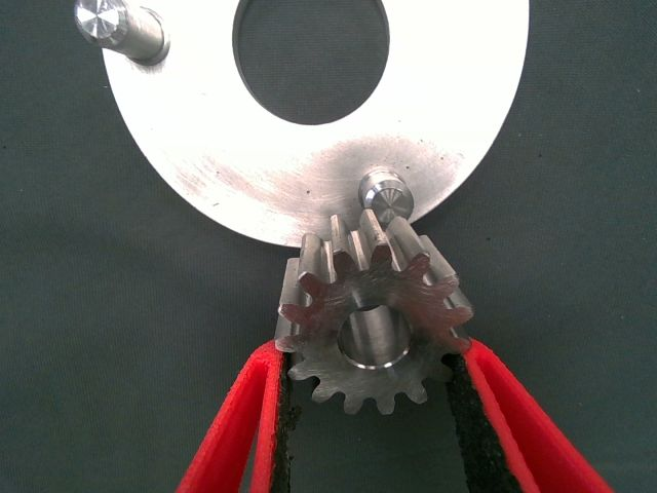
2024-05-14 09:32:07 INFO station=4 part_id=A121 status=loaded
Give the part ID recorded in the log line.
The part ID is A121.
Are the camera and the spot at pixel (253, 298) separated by more than 10 cm? Answer yes or no.
yes
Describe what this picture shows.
A gripper with red fingers holds a metal gear near a round silver plate with upright pins, all over a dark surface.
Give the range difference of the spot at pixel (566, 325) relative to the gear near (375, 324).
roughly 6.9 cm
How much greater is the camera distance to the spot at pixel (67, 262) than to the spot at pixel (471, 420)?
roughly 8.2 cm
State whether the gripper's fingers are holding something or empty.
Holding a toothed metal part.
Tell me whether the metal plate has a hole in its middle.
Yes, the metal plate has a large round hole in its middle.
